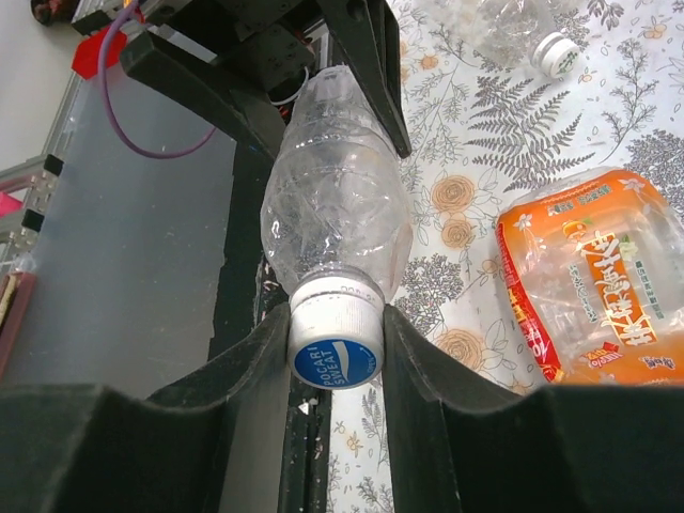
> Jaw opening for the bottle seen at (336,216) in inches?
around 2.4 in
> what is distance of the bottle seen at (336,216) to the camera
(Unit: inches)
around 6.1 in
